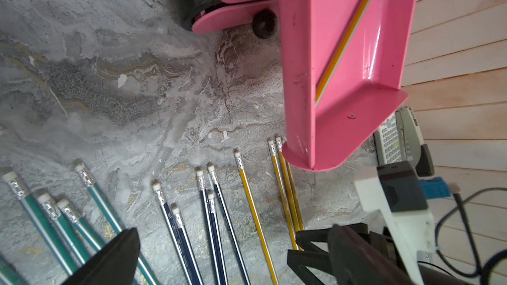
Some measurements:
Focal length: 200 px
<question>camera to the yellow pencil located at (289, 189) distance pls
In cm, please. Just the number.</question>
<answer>28.5</answer>
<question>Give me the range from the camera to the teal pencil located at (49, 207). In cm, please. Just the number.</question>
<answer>15.1</answer>
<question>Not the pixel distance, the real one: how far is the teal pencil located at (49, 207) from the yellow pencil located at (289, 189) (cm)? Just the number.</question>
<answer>25.6</answer>
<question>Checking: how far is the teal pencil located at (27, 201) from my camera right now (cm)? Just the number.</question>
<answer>14.5</answer>
